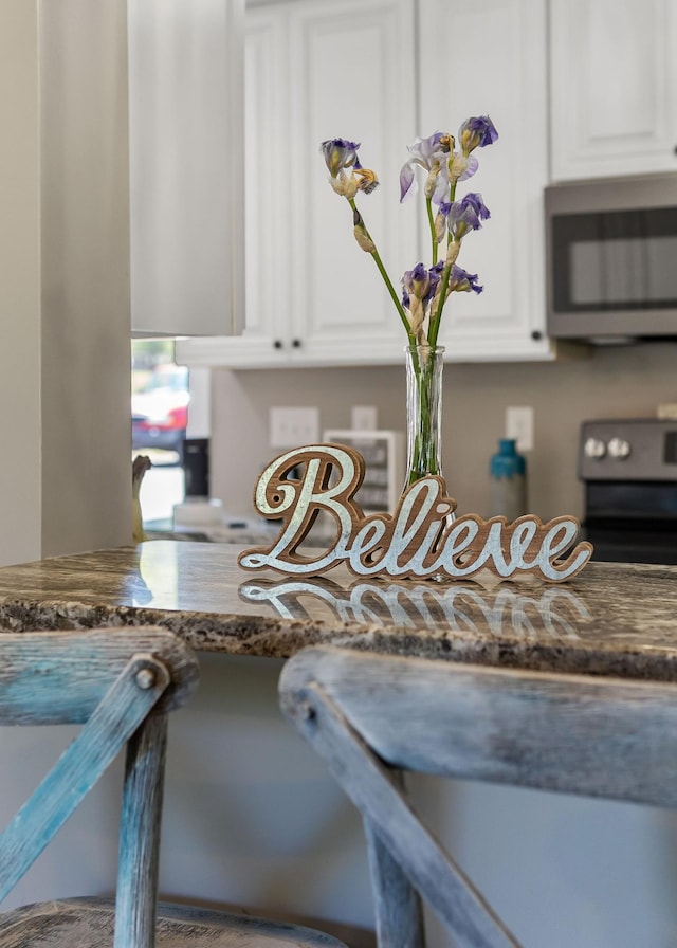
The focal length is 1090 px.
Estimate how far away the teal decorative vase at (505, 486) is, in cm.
306.1
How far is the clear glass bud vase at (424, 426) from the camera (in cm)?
110.0
